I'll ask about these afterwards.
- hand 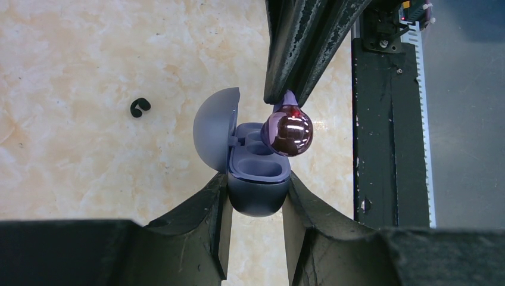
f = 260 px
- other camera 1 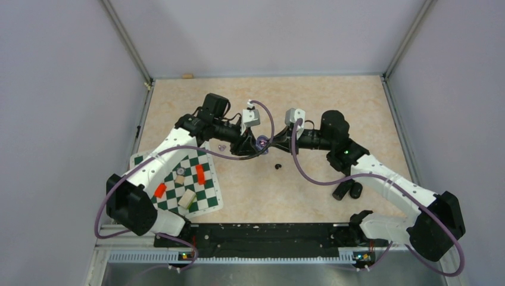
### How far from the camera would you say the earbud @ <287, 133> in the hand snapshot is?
9 cm.

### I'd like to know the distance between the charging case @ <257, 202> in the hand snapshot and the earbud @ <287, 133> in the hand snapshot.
3 cm.

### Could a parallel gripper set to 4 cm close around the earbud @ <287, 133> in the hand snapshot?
Yes.

